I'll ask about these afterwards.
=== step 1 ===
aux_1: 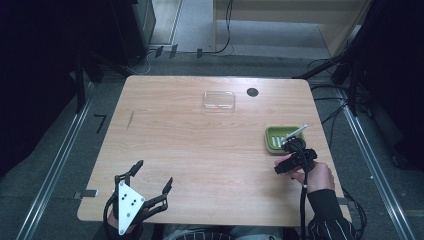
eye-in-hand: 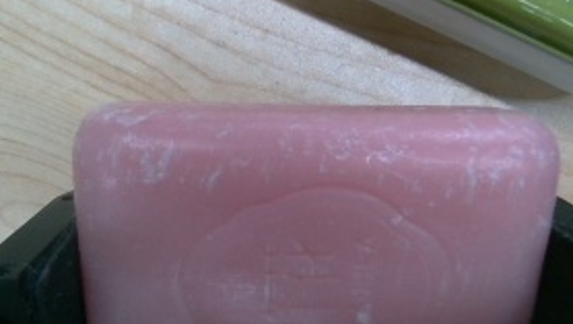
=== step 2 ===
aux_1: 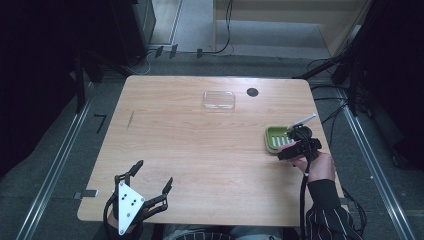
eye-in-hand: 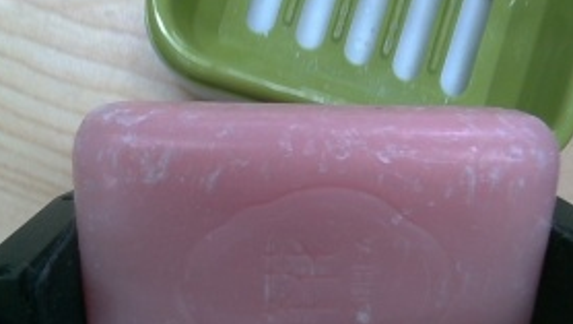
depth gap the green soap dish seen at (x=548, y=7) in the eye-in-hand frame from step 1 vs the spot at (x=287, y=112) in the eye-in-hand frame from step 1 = 3.4 centimetres.
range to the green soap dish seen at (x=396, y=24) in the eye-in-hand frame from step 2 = 15.9 centimetres.
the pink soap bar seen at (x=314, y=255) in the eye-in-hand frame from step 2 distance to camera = 6.9 centimetres.
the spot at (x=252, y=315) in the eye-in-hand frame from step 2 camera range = 7.1 centimetres.
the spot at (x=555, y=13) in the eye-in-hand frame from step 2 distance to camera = 14.4 centimetres.
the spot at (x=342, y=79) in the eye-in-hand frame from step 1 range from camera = 14.1 centimetres.
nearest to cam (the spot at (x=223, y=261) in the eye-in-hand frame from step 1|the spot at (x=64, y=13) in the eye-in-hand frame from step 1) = The spot at (x=223, y=261) in the eye-in-hand frame from step 1.
